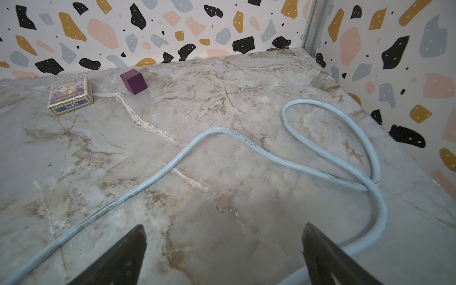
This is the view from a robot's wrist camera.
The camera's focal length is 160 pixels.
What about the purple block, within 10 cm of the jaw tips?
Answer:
no
